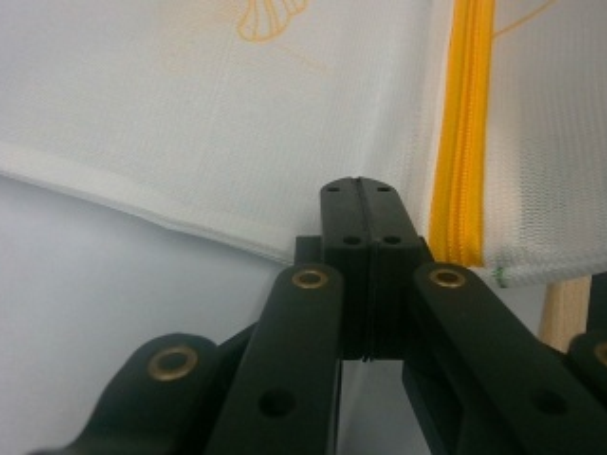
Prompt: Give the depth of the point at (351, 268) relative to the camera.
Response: 7.8 centimeters

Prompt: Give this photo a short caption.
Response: Robot gripper beside a mesh pouch

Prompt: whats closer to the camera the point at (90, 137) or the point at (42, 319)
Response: the point at (42, 319)

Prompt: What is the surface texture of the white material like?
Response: It has a fine mesh texture.

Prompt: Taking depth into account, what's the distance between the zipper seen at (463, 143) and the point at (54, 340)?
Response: 11.0 centimeters

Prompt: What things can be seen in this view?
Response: There is a dark gripper, a white mesh item with a yellow-orange zipper, a pale surface and part of something light brown that looks like wood.

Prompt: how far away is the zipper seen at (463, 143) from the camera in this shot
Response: 10.4 centimeters

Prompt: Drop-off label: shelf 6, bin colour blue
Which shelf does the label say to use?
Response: The label says to use shelf 6.

